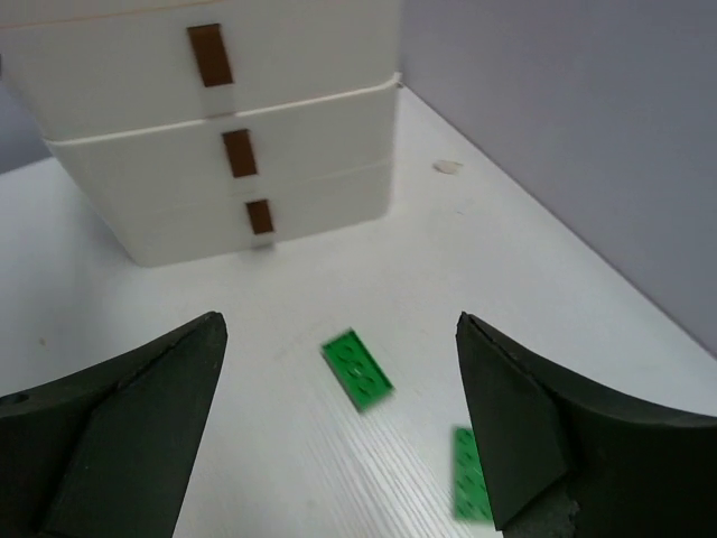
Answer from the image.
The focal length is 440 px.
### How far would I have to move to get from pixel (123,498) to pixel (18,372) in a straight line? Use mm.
376 mm.

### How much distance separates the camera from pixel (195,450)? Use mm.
125 mm.

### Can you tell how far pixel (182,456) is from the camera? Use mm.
115 mm.

